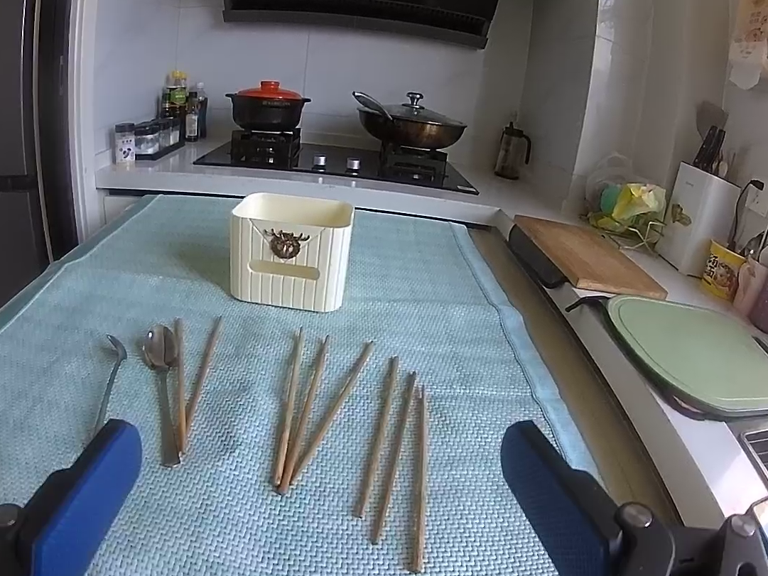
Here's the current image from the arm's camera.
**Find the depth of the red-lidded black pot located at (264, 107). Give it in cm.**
114.6

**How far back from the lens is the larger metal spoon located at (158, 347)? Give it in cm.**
47.7

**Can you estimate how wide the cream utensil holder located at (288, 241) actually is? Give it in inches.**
6.2

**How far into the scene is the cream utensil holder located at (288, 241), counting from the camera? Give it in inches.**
22.2

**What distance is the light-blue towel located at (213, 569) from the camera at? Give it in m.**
0.268

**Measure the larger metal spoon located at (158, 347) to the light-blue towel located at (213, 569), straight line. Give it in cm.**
27.4

